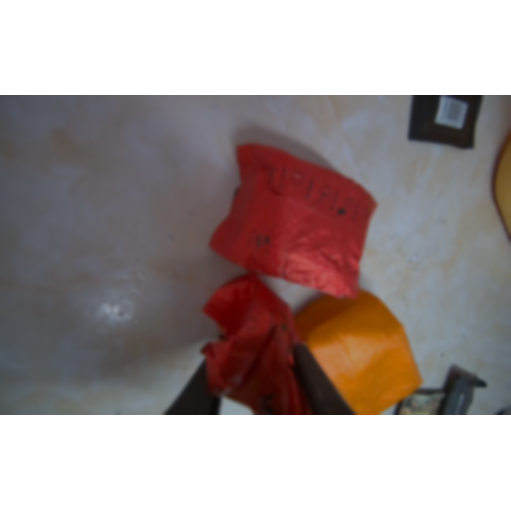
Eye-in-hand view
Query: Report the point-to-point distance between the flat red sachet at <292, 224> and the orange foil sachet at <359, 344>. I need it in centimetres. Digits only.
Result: 8.7
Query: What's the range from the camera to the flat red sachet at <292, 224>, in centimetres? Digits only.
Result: 8.3
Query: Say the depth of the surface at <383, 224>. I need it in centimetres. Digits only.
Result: 14.2
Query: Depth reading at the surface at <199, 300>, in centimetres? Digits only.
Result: 10.1
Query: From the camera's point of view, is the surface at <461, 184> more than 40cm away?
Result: No.
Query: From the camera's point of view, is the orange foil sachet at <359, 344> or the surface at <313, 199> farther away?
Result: orange foil sachet at <359, 344>
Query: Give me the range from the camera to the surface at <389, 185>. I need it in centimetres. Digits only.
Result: 13.9
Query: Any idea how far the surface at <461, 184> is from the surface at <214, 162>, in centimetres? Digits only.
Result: 23.0
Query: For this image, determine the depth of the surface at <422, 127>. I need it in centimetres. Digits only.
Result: 13.8
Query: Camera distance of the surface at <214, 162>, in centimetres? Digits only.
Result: 9.4
